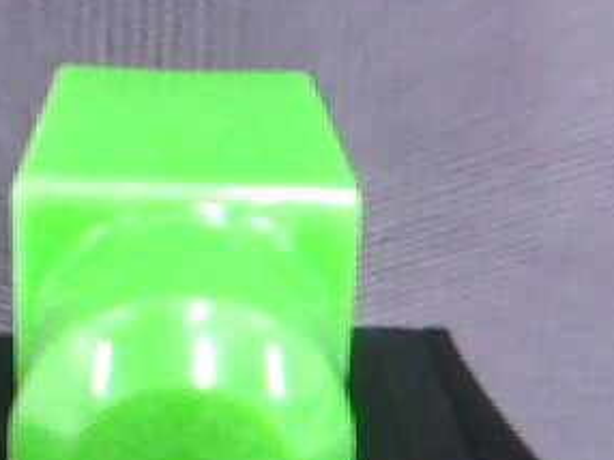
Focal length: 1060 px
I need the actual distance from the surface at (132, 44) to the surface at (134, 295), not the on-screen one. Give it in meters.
0.074 m

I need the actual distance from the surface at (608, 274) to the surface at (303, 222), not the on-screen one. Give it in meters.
0.084 m

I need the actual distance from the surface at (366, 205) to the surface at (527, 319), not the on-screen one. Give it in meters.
0.030 m

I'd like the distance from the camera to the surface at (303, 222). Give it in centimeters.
9.7 cm

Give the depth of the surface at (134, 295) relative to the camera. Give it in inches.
3.4 in

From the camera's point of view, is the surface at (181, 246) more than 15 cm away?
nope

